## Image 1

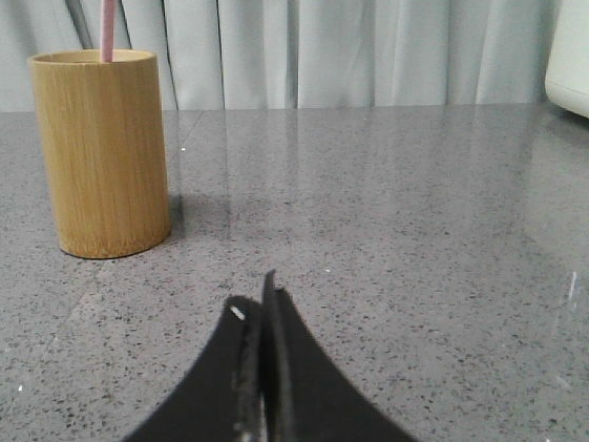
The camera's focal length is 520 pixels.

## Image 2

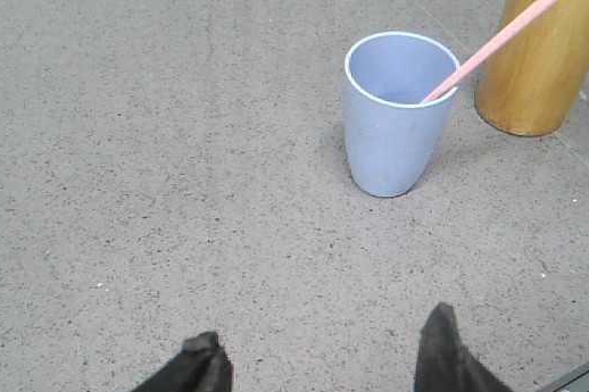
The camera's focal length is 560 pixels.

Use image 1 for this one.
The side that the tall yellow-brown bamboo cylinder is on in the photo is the left.
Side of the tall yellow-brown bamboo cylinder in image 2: right.
